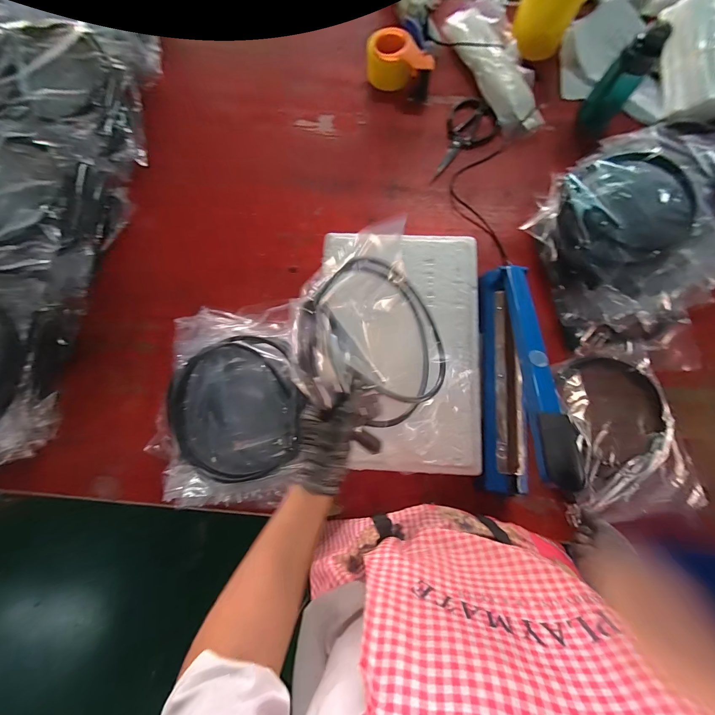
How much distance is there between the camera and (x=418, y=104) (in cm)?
73.3

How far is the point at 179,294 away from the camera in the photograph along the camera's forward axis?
2.107 feet

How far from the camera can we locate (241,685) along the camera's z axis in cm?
24.8

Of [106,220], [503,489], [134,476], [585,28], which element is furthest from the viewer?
[585,28]

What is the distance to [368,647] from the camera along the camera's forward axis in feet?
0.712

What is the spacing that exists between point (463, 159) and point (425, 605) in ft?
2.604

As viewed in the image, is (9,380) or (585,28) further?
(585,28)

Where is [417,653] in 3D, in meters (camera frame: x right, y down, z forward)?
(0.038, 0.191, 0.211)

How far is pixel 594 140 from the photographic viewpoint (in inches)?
27.57

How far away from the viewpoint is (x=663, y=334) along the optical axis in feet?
2.072

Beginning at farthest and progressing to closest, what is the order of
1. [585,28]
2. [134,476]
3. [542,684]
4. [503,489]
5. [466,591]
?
1. [585,28]
2. [134,476]
3. [503,489]
4. [466,591]
5. [542,684]

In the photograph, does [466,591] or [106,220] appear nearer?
[466,591]

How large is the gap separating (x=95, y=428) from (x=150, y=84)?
74.4 centimetres

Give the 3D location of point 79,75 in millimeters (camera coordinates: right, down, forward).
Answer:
(-523, -531, 615)

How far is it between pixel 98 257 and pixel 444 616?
0.780 m

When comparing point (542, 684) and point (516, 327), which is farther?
point (516, 327)

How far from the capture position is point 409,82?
27.86 inches

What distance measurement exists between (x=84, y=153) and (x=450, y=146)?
71.7 centimetres

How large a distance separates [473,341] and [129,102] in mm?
853

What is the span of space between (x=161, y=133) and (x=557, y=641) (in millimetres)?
1021

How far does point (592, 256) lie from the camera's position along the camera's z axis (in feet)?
1.942

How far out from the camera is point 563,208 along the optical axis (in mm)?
614

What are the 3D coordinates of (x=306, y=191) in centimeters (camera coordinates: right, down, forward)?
(-11.0, -35.7, 70.0)
